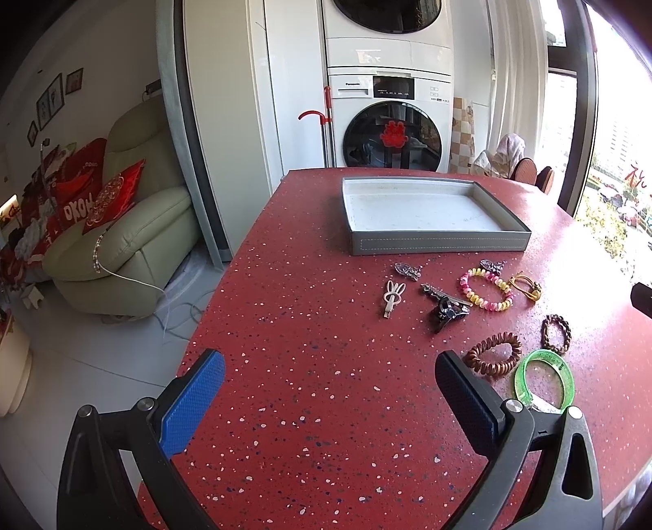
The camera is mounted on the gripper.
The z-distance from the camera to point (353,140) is 106.3cm.
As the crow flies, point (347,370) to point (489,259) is 25.7cm.
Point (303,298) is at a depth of 27.8cm.
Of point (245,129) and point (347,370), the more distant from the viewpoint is point (245,129).
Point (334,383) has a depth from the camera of 19.9cm.
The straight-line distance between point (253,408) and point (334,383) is 7.3cm.
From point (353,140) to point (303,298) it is 104.7cm.
